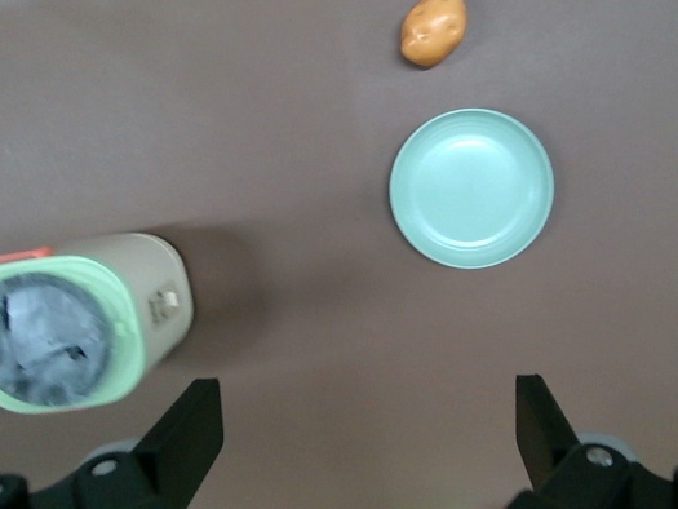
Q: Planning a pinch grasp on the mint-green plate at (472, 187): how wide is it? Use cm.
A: About 20.3 cm.
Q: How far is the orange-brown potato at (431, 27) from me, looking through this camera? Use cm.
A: Depth: 55.7 cm.
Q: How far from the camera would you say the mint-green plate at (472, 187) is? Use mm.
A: About 625 mm from the camera.
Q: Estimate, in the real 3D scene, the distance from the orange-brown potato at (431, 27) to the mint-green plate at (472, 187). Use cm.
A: Looks like 19.8 cm.
